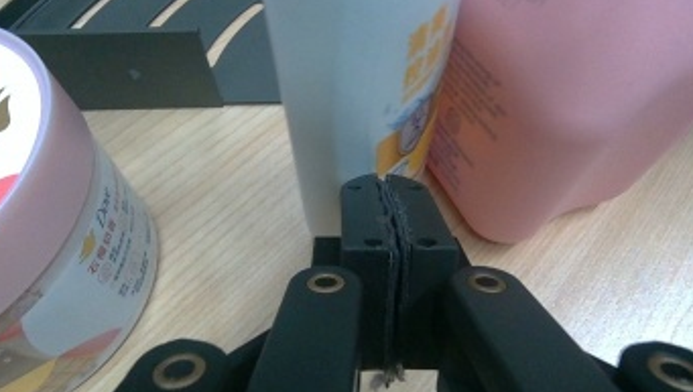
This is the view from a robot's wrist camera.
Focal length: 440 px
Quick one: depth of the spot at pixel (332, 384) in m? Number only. 0.053
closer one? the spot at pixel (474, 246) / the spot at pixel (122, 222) spot at pixel (122, 222)
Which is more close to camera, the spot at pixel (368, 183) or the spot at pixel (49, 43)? spot at pixel (368, 183)
